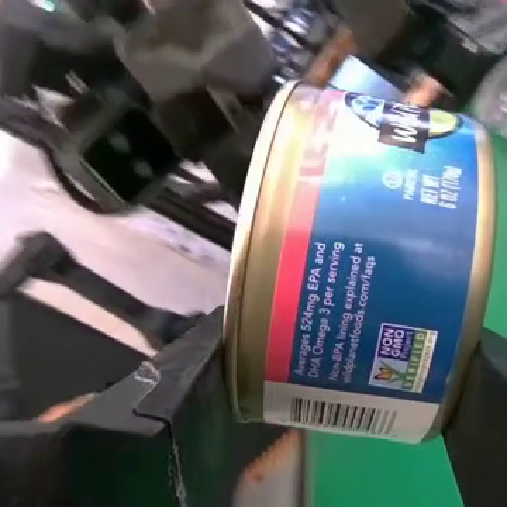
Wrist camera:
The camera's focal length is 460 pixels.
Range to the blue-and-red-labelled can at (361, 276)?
76 mm
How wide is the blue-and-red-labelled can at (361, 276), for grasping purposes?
43 mm
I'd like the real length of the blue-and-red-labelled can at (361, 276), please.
65 mm
